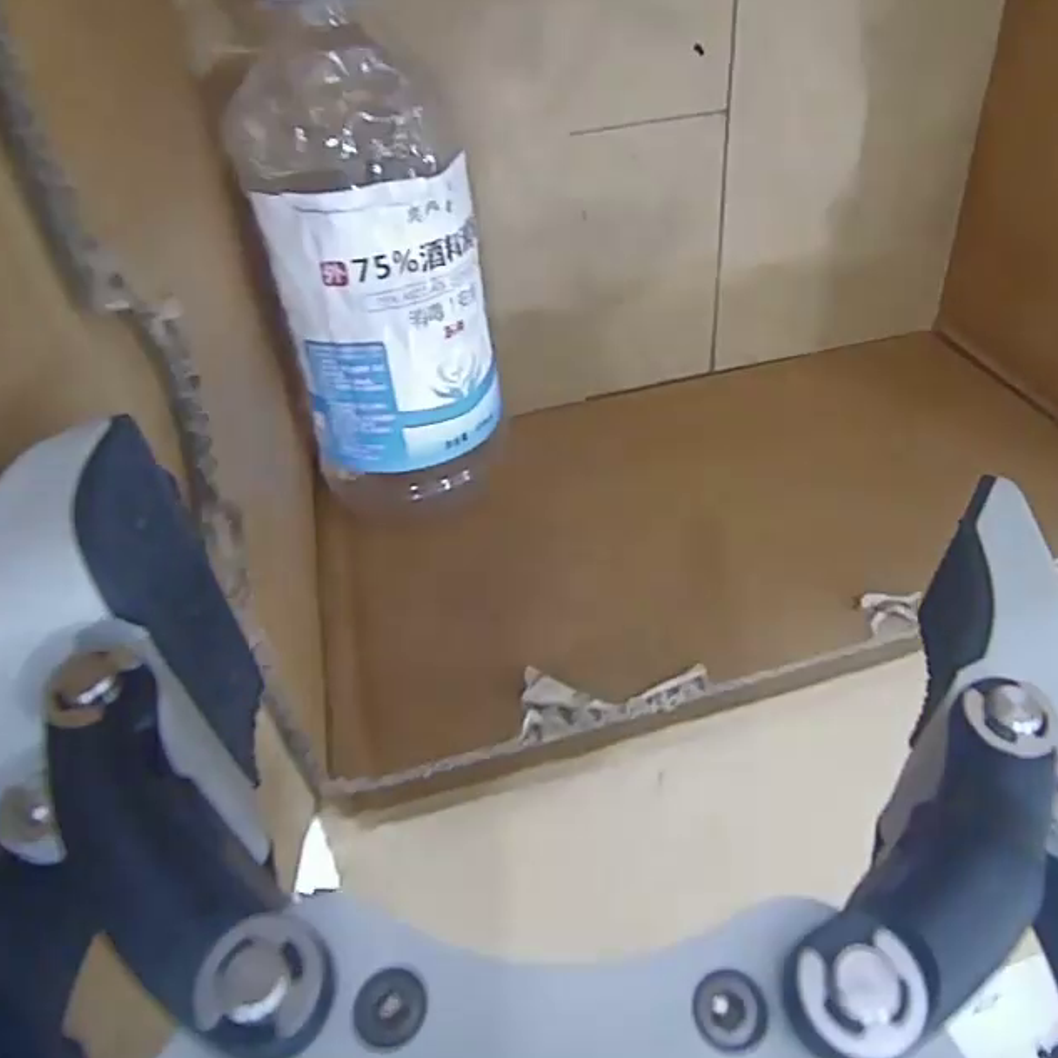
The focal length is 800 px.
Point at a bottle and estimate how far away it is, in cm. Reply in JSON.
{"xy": [348, 178], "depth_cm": 21.4}
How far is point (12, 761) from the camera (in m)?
0.080
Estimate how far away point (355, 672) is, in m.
0.226
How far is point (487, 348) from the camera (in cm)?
25.6
